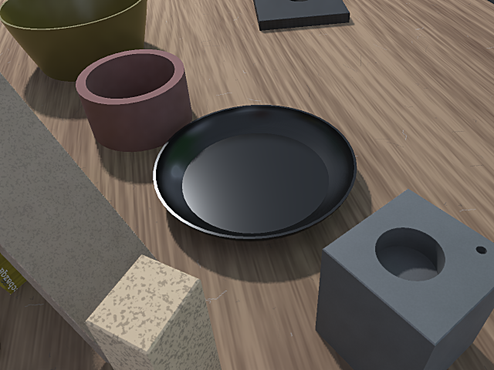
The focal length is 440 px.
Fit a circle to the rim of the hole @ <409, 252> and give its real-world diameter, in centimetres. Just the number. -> 3
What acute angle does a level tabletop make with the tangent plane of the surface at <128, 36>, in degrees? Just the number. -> 74
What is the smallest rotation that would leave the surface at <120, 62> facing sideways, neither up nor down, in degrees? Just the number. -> 0
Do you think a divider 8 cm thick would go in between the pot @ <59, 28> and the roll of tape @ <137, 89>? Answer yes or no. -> no
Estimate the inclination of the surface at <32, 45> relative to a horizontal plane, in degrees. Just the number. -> 75
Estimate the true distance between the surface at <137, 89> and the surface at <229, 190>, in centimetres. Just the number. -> 17
